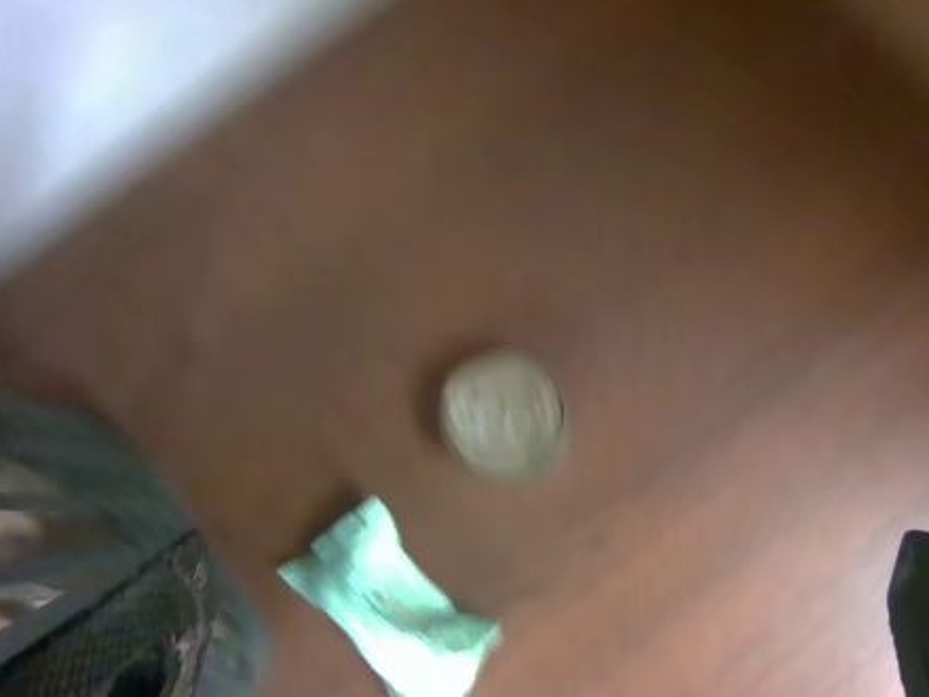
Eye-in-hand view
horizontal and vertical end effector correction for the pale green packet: Left by 2.9 inches; down by 10.0 inches.
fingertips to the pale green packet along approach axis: 7.7 inches.
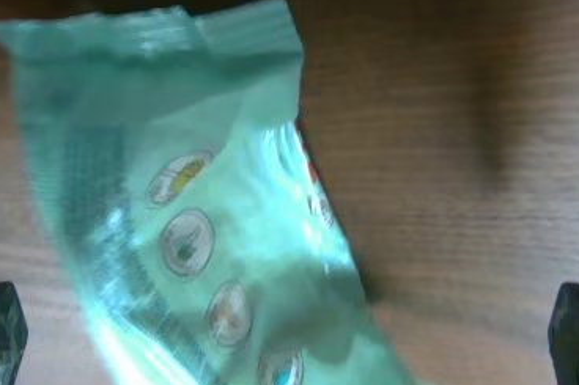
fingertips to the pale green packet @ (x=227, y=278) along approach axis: 0.4 inches.
